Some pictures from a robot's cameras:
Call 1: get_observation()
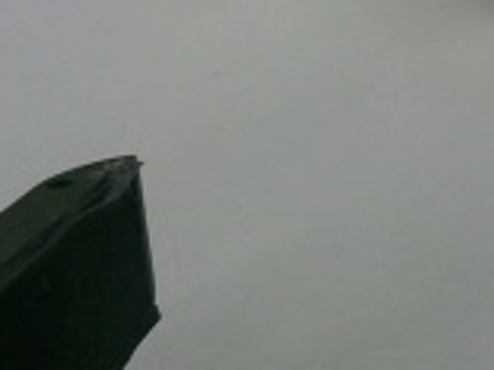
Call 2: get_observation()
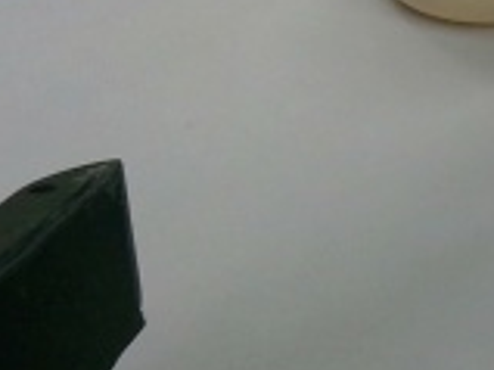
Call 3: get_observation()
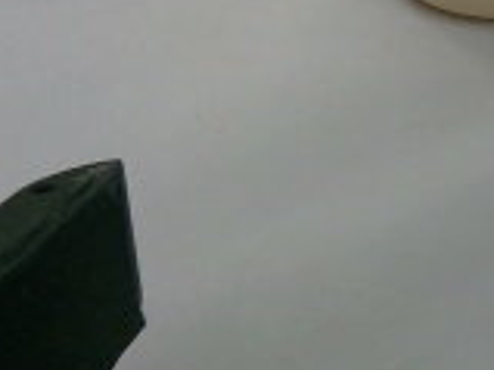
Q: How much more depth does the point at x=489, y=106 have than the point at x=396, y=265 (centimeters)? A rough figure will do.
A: 4 cm
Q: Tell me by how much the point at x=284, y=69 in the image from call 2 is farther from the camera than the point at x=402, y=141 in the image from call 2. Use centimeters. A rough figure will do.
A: 4 cm
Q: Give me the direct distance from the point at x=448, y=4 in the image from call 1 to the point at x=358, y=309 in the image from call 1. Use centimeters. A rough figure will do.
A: 16 cm
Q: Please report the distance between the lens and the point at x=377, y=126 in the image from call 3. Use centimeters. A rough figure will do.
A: 24 cm
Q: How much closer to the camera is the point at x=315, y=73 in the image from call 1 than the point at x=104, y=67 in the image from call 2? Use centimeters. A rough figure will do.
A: 4 cm
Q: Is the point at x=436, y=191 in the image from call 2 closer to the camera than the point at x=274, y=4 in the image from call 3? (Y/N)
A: Y
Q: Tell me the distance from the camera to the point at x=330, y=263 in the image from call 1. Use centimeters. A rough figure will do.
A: 19 cm
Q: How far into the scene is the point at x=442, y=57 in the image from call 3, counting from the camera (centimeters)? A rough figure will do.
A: 27 cm
